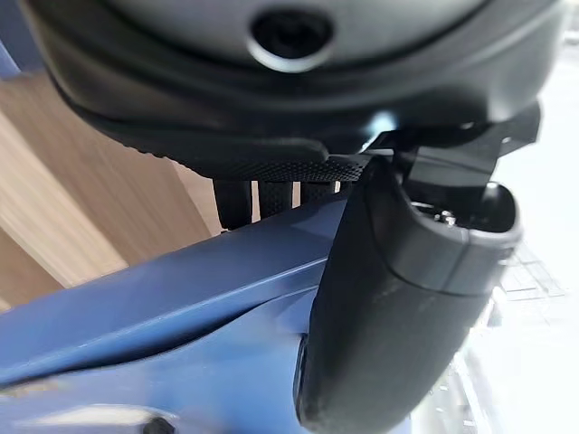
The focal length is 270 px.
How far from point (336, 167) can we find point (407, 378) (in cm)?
6.0

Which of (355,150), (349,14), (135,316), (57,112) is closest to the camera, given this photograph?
(349,14)

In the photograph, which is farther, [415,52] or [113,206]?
[113,206]

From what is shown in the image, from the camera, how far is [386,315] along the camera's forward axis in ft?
0.199

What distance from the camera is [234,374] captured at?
0.399 ft

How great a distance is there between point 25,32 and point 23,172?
0.137 metres

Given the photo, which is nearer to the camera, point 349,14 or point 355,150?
point 349,14

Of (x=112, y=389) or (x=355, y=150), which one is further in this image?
(x=112, y=389)

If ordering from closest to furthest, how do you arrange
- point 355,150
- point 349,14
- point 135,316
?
1. point 349,14
2. point 355,150
3. point 135,316

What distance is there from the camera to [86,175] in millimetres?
339

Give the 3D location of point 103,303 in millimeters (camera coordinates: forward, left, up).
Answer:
(101, 73, -28)

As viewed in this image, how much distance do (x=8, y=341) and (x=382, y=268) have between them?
0.137 m

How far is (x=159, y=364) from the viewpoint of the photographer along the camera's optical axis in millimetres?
105

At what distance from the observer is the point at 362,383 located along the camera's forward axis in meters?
0.074

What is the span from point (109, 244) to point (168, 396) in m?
0.308

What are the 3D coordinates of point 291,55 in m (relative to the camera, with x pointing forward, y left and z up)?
(0.045, 0.002, 0.028)

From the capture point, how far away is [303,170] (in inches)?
3.27

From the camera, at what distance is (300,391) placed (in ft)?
0.305

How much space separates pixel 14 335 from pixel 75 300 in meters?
0.025

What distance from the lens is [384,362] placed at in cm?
6.8

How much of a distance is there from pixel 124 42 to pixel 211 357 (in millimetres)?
105

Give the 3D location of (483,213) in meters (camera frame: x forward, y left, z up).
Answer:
(0.060, -0.040, 0.003)

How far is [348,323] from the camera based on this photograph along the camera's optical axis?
6.7 cm
